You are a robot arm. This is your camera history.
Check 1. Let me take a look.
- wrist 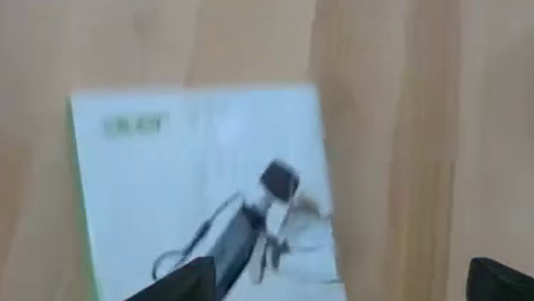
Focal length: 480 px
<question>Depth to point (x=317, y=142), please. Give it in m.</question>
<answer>0.18</answer>
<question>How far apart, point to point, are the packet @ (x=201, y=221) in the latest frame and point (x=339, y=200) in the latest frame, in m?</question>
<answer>0.06</answer>
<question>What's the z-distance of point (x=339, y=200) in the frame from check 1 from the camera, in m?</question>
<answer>0.19</answer>
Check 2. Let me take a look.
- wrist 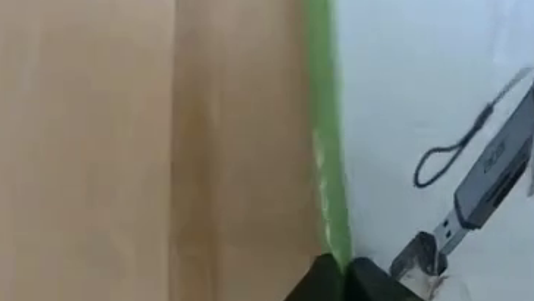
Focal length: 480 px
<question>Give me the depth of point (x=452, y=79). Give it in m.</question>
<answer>0.12</answer>
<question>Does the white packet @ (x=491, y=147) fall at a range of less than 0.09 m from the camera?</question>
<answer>No.</answer>
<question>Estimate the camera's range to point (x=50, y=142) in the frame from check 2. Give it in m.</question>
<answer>0.10</answer>
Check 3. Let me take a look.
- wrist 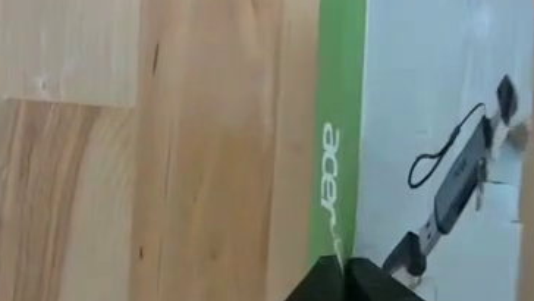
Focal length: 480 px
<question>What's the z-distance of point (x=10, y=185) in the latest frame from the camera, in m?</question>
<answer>0.15</answer>
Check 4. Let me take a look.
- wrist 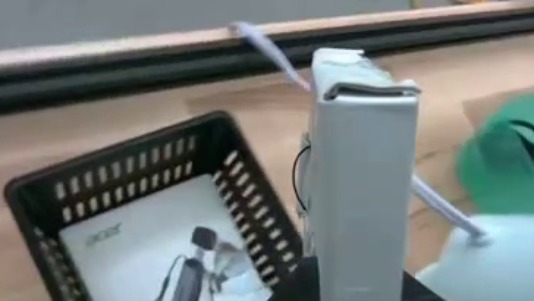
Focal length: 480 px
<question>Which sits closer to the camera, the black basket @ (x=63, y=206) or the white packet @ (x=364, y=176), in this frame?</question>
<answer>white packet</answer>
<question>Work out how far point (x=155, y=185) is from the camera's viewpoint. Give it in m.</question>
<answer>0.27</answer>
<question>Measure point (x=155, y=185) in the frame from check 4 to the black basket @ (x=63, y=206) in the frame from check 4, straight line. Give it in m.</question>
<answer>0.05</answer>
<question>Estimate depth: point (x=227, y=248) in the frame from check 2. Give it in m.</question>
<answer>0.11</answer>
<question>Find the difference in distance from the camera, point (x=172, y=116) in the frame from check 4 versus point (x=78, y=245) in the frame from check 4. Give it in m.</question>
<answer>0.06</answer>
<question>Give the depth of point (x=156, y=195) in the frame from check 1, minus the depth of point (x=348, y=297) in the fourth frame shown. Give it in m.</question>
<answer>0.08</answer>
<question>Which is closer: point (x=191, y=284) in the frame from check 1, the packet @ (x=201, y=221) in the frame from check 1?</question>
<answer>point (x=191, y=284) in the frame from check 1</answer>
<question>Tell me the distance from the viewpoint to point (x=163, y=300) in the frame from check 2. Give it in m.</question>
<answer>0.11</answer>
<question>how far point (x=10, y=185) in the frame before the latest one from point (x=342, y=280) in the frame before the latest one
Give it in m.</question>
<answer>0.11</answer>
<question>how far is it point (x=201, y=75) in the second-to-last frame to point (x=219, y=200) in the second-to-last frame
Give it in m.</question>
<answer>0.04</answer>
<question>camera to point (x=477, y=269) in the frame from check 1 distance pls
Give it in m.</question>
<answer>0.10</answer>
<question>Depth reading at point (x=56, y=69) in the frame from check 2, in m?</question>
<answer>0.10</answer>
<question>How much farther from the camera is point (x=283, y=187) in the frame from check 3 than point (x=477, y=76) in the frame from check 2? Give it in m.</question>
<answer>0.03</answer>
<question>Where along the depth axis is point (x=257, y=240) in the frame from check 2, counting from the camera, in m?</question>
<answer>0.12</answer>
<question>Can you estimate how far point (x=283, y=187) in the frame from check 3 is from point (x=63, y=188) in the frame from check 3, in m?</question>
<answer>0.07</answer>
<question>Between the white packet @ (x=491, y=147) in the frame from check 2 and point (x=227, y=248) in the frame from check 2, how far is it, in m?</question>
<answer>0.08</answer>
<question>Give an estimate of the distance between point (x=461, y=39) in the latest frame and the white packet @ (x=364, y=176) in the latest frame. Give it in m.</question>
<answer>0.40</answer>
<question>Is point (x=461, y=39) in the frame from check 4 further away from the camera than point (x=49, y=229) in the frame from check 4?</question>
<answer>Yes.</answer>
